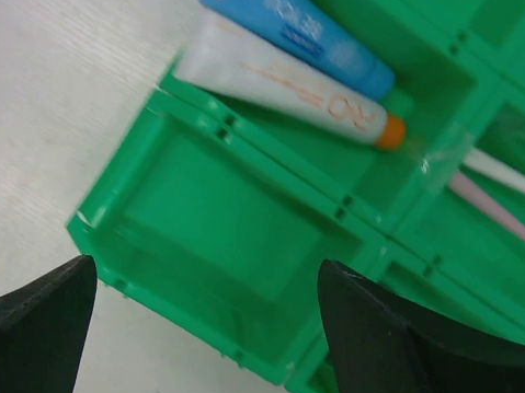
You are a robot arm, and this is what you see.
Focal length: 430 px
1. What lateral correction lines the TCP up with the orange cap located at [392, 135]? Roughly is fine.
13 cm right
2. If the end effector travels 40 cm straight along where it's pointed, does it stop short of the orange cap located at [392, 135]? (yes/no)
no
